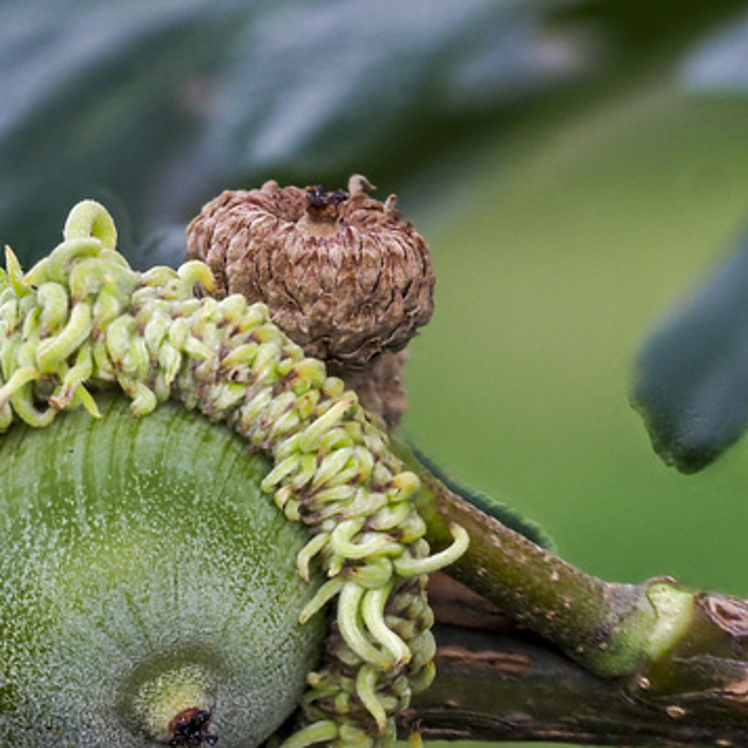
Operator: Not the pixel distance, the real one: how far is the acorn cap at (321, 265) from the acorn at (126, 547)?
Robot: A string stretched from the acorn cap at (321, 265) to the acorn at (126, 547) would measure 1.8 cm.
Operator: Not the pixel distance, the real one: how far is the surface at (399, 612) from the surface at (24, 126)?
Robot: A string stretched from the surface at (399, 612) to the surface at (24, 126) would measure 7.5 cm.
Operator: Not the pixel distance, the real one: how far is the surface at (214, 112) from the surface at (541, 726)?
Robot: A string stretched from the surface at (214, 112) to the surface at (541, 726) would measure 7.1 cm.
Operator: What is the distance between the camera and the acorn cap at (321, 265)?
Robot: Relative to the camera, the acorn cap at (321, 265) sits at a depth of 11.7 cm.
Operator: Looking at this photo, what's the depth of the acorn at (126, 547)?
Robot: The depth of the acorn at (126, 547) is 11.1 cm.
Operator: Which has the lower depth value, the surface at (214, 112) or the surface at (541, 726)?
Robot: Of the surface at (214, 112) and the surface at (541, 726), the one in front from the camera's view is the surface at (541, 726).
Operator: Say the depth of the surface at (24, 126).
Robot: From the viewpoint of this photo, the surface at (24, 126) is 18.1 cm away.
